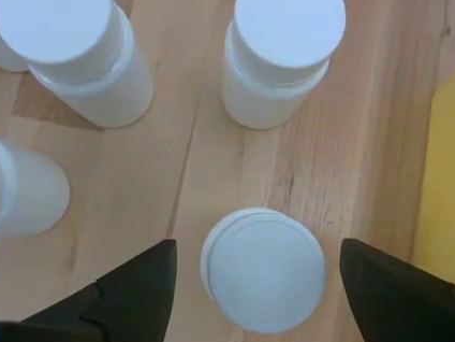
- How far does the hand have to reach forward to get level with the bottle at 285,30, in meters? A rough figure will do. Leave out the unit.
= 0.02
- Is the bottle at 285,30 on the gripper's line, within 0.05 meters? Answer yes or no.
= No
